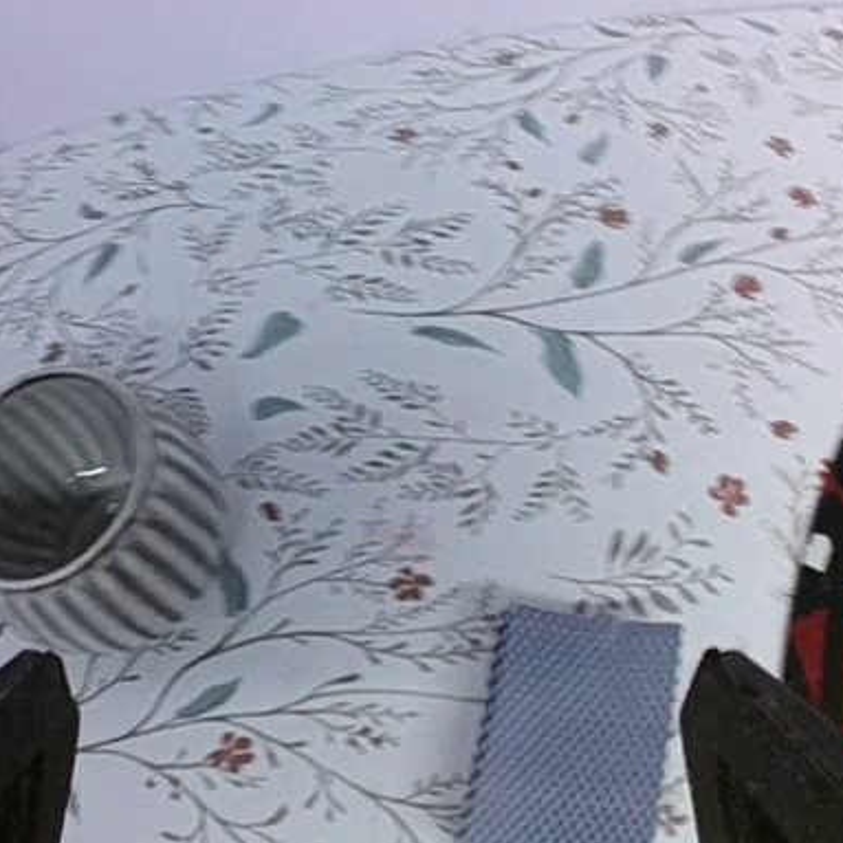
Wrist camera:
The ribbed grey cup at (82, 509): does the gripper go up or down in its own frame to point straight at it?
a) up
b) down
b)
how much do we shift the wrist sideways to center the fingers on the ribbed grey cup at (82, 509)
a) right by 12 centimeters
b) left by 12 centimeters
b)
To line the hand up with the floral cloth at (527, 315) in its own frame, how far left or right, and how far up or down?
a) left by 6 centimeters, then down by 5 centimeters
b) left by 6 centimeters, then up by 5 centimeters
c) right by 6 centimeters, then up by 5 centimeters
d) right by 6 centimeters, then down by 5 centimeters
d)
